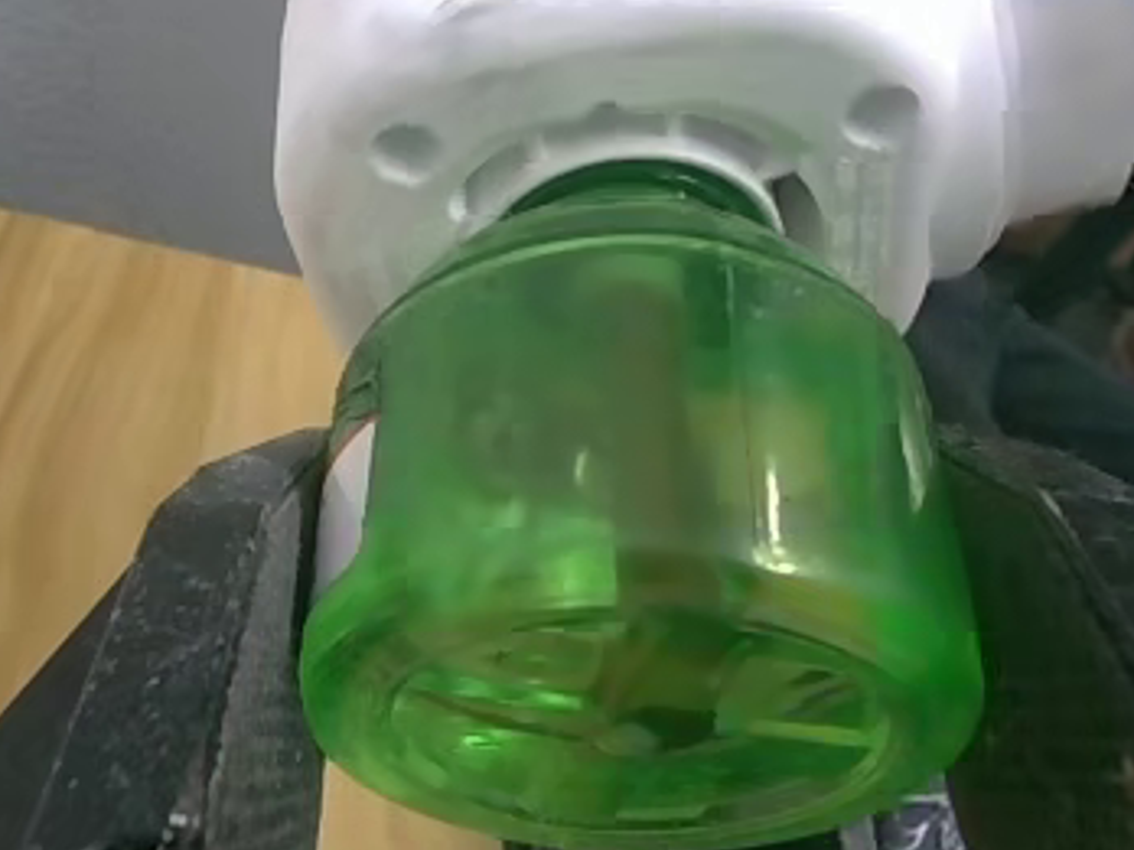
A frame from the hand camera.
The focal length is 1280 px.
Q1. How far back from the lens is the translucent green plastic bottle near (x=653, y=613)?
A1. 2.7 inches

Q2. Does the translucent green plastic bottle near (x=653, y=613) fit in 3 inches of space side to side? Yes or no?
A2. Yes

